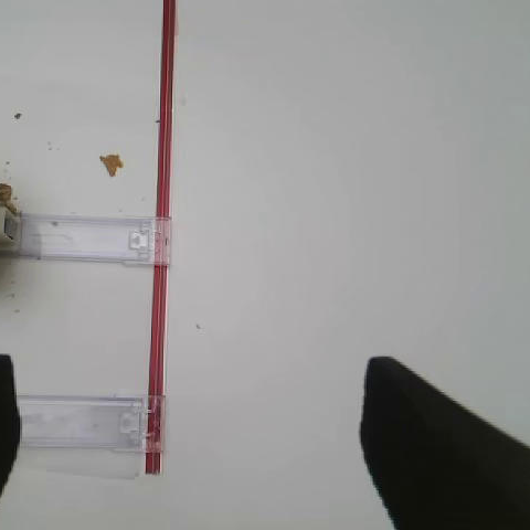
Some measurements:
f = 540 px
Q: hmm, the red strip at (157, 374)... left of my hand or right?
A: Left
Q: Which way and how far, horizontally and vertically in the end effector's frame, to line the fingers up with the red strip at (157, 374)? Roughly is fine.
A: Left: 2 cm; down: 16 cm
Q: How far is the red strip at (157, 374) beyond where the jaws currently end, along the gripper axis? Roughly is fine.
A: 24 cm
